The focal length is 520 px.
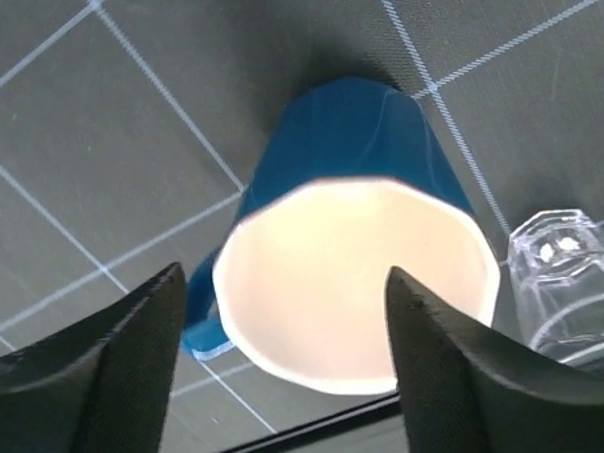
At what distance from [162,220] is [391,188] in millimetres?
183

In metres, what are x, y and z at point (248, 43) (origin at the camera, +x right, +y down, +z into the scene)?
(-0.023, -0.080, 0.226)

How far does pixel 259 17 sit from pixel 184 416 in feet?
0.943

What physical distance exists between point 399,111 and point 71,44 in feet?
0.495

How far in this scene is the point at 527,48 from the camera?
8.63 inches

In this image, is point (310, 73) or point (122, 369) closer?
point (122, 369)

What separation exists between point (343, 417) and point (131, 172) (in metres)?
0.228

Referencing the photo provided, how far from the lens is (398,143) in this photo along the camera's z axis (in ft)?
0.501

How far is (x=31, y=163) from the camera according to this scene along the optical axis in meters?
0.268

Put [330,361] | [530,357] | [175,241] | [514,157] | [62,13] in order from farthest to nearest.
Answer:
[175,241] → [514,157] → [62,13] → [330,361] → [530,357]

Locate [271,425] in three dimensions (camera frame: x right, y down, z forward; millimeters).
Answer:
(-22, 145, 381)

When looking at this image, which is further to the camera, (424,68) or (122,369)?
(424,68)

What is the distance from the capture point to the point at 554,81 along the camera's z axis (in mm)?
226

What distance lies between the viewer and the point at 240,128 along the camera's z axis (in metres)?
0.249

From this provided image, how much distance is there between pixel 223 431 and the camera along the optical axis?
389mm

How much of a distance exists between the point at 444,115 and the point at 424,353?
153mm

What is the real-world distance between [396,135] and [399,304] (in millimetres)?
53

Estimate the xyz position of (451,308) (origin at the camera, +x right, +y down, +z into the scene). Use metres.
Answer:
(0.033, 0.018, 0.117)

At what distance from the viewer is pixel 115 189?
27.4 cm

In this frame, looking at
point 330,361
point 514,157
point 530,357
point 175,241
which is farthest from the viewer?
point 175,241

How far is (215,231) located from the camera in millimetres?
284

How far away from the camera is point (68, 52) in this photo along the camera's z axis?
0.765 feet
